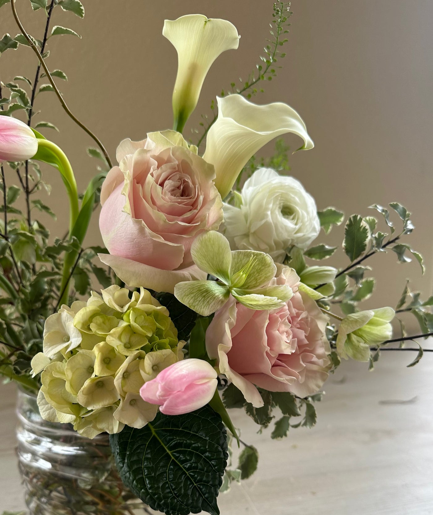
What is the Euclidean distance between the white ranunculus seen at x=272, y=215 and the green hellebore flower seen at x=231, y=278?
A) 9 cm
B) 14 cm
C) 6 cm
A)
Say the depth of the calla lily bloom seen at x=195, y=56.
A) 72 cm
B) 48 cm
B)
What's the depth of the white ranunculus in this frame?
A) 51 cm
B) 35 cm
A)
Depth check: which is nearer the camera, the surface at x=39, y=3 or the surface at x=196, y=205?
A) the surface at x=39, y=3
B) the surface at x=196, y=205
B)
What is the direct line distance between the calla lily bloom seen at x=195, y=56 and the pink garden rose seen at x=156, y=211?
A) 13 cm
B) 20 cm
C) 53 cm
D) 33 cm
A)
Find the real distance, not the image one, between the surface at x=127, y=372 and the surface at x=196, y=205.
A) 33 cm
B) 15 cm
C) 11 cm
D) 23 cm
C)
distance camera the pink garden rose seen at x=156, y=211
A) 7 cm
B) 13 cm
C) 42 cm
D) 23 cm
C)
Depth of the green hellebore flower seen at x=231, y=278 from the viewer?
A) 43 cm
B) 27 cm
C) 109 cm
D) 69 cm
A)
